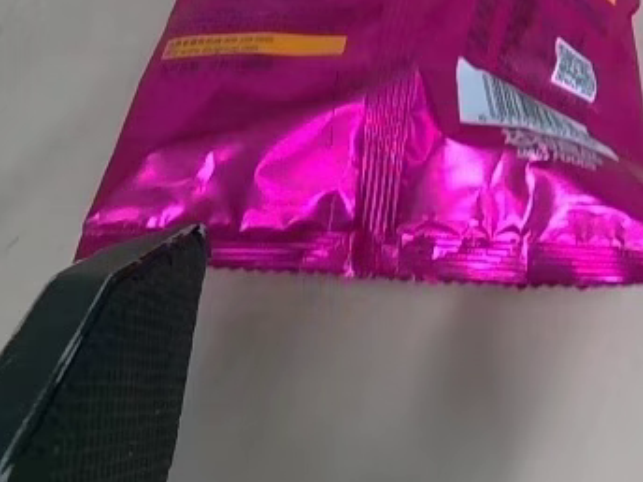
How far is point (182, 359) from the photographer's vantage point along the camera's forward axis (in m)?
0.094

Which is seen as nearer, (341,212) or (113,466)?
(113,466)

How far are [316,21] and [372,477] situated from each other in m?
0.092

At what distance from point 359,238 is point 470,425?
5.3cm

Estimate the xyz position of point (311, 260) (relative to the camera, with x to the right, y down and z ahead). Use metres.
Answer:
(-0.002, 0.003, 0.126)

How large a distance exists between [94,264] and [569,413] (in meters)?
0.112

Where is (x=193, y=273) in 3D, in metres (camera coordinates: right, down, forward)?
(-0.016, 0.004, 0.096)

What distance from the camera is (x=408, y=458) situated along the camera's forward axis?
14.8cm

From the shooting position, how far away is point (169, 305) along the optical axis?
0.089 metres

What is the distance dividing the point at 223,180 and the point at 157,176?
1.4cm

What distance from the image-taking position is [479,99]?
0.458 ft

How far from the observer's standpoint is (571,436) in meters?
0.153

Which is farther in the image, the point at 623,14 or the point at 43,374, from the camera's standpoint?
the point at 623,14

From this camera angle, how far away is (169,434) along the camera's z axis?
89 mm

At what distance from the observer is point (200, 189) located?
13.1cm

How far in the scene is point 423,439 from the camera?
0.150 metres

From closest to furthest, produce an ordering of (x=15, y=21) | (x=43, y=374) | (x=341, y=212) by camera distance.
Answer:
(x=43, y=374) → (x=341, y=212) → (x=15, y=21)

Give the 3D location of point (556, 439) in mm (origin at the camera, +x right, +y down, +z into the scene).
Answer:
(49, 42, 152)

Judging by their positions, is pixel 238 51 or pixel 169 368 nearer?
pixel 169 368

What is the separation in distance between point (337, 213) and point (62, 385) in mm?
66

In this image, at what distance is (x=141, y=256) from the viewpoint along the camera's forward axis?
8.2 centimetres

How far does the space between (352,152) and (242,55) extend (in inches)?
1.35

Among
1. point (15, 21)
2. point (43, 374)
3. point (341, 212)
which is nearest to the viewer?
point (43, 374)
